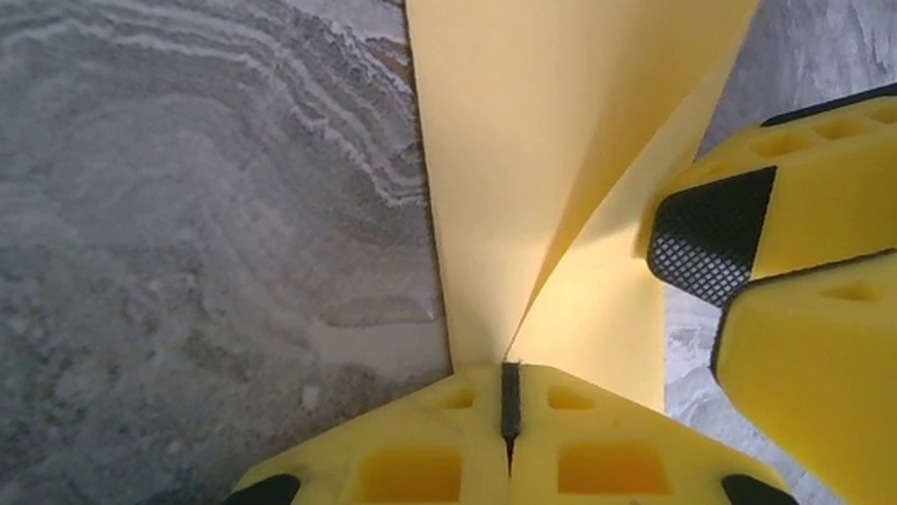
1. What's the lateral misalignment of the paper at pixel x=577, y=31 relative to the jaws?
right 1.0 cm
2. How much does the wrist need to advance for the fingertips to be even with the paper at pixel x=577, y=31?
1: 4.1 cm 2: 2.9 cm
2
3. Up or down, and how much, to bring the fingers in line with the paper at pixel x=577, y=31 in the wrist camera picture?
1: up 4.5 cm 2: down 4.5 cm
1
